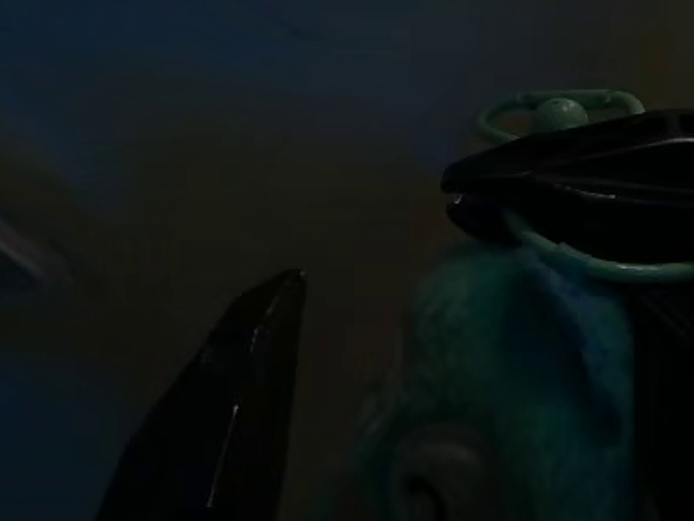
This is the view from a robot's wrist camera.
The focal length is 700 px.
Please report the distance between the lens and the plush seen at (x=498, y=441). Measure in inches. 3.6
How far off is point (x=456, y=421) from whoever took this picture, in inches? 3.7
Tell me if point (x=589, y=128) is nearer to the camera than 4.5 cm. no
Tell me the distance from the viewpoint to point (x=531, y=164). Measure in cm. 10.2
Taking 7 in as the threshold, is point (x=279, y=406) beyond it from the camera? no
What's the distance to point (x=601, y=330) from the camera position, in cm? 9.1
